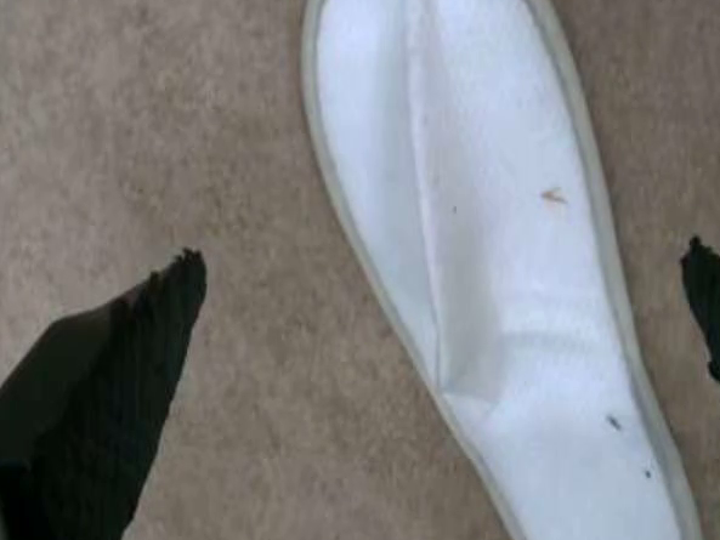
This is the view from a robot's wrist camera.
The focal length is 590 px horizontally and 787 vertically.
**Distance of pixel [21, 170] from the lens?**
Approx. 0.353 m

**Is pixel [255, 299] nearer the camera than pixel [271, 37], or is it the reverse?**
Pixel [271, 37]

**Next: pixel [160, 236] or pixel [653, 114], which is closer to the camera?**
Pixel [653, 114]

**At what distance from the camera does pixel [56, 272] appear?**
Approx. 0.367 m

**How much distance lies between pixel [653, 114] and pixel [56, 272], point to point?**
Approx. 0.334 m

